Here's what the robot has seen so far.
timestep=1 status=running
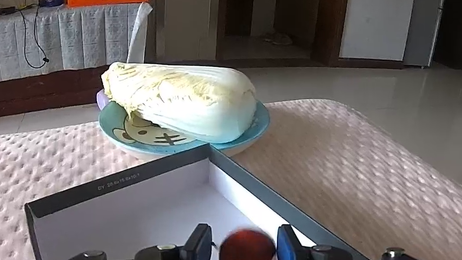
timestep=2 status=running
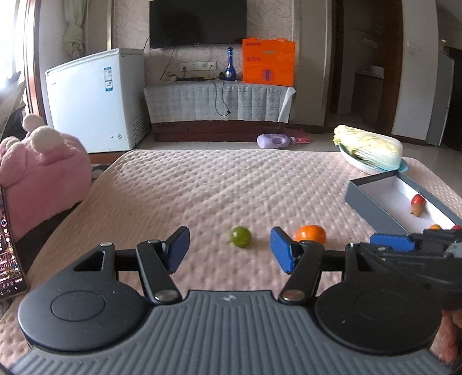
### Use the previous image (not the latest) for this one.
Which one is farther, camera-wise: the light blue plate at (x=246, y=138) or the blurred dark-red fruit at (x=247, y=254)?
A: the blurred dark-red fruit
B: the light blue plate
B

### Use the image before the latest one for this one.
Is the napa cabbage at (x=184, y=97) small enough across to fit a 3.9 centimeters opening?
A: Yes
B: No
B

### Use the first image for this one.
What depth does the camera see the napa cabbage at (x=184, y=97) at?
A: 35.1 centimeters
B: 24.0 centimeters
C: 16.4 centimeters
A

